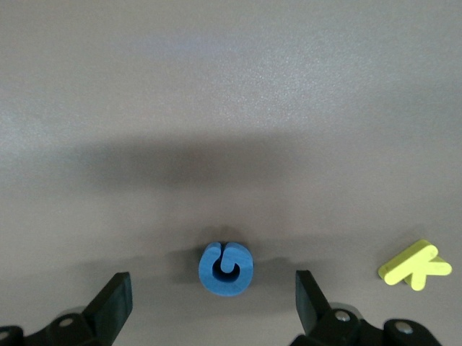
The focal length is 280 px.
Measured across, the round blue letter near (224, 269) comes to 31 mm.
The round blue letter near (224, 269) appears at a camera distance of 159 mm.
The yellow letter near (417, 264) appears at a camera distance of 154 mm.
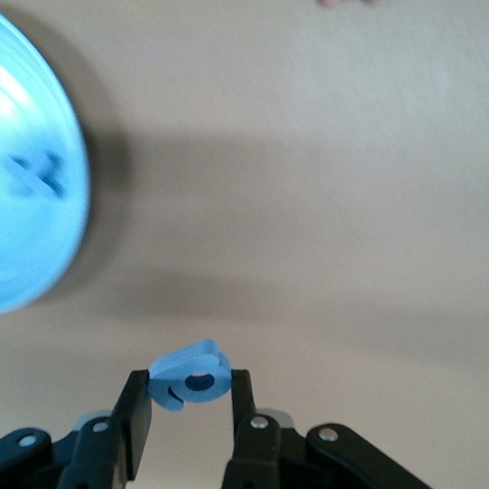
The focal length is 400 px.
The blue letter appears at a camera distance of 143 mm.
